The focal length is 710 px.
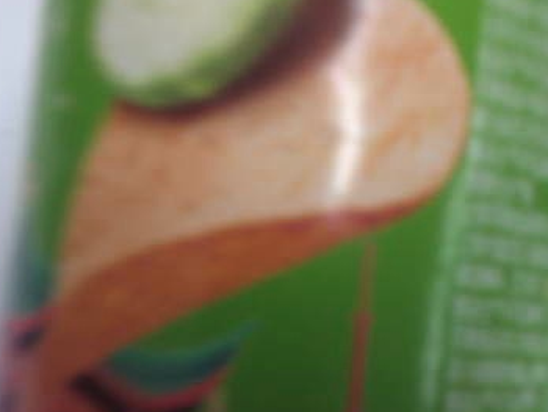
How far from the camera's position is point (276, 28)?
63 mm

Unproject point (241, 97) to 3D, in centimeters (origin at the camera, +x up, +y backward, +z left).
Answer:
(1.0, -6.3, 0.3)

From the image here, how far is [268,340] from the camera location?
6.1 centimetres

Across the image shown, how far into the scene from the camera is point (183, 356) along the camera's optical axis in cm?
6.2

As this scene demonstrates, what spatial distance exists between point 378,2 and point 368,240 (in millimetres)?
21

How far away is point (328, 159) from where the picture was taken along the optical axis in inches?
2.42

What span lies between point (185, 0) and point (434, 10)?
0.074ft

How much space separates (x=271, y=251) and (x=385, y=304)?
1.1cm

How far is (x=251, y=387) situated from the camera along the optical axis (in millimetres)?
61

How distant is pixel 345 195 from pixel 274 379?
0.017 metres

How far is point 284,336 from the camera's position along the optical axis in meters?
0.061

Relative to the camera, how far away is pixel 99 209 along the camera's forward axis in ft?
0.221

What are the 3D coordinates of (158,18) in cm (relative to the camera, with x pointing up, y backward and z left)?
(1.7, -6.6, 1.0)

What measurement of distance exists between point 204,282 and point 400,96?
0.024 m

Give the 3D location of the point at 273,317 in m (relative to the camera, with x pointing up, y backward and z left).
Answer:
(-0.010, -0.061, 0.000)

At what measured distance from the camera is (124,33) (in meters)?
0.068

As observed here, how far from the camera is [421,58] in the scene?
2.49 inches
